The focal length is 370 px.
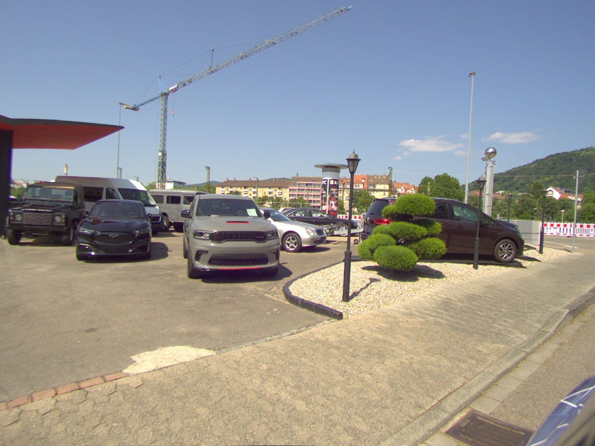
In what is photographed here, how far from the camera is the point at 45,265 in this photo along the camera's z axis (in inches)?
334

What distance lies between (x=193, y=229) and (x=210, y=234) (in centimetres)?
39

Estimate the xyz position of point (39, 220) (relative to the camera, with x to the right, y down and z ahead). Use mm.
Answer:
(-8182, -60, 11237)

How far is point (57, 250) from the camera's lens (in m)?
10.8

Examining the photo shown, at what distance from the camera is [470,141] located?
23.9 m

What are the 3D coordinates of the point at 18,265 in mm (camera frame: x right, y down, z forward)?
(-6518, 961, 8265)

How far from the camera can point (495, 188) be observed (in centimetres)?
1957

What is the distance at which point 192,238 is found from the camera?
7.14 meters

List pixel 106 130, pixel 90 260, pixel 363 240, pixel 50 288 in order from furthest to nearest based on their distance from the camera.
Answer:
pixel 106 130
pixel 90 260
pixel 363 240
pixel 50 288

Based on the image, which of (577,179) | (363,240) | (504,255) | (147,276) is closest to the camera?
(147,276)

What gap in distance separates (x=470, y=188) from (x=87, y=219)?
887 inches

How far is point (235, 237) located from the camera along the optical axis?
23.6ft

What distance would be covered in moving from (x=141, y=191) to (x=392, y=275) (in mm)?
13177

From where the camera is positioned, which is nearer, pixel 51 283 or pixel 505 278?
pixel 51 283

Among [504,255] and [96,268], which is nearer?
[96,268]

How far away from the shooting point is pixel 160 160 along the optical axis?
75.1 metres

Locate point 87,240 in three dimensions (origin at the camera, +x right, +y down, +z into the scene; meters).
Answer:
(-5.26, 0.42, 8.95)

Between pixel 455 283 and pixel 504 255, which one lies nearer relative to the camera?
pixel 455 283

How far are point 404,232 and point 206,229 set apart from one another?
3857mm

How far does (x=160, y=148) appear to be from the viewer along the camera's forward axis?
75.4 metres

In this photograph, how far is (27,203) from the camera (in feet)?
38.8

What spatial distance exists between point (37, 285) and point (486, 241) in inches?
407

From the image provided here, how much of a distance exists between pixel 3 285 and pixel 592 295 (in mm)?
10475
